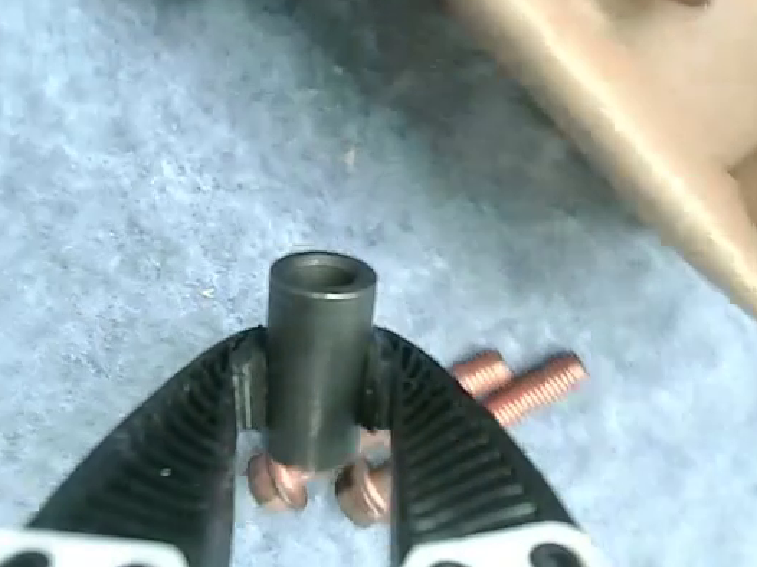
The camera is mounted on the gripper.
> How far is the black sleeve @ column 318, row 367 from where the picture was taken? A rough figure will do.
0.11m
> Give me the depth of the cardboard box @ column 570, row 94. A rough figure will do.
0.09m
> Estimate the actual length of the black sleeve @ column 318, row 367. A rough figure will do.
0.04m
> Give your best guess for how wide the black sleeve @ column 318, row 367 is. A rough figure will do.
0.02m
